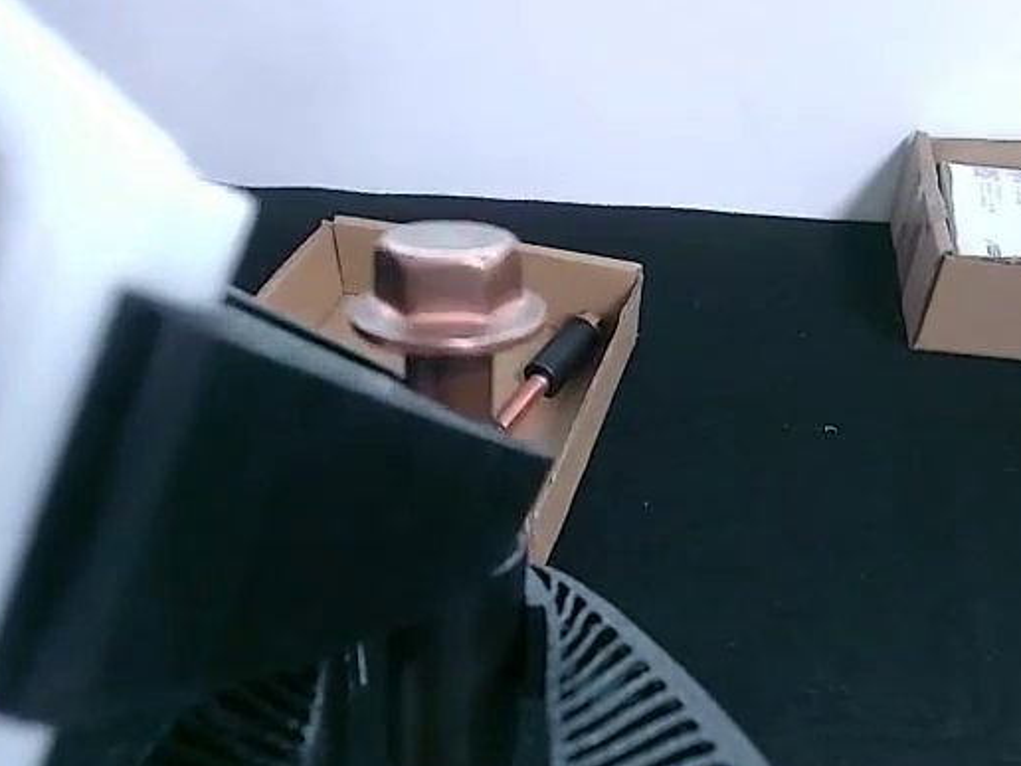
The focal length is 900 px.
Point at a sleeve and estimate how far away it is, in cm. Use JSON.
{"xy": [452, 705], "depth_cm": 12.0}
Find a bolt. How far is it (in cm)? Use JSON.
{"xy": [440, 293], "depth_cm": 9.8}
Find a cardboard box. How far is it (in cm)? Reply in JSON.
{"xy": [590, 418], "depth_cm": 36.6}
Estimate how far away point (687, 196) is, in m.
0.49
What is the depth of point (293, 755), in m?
0.09
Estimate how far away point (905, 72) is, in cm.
42.8
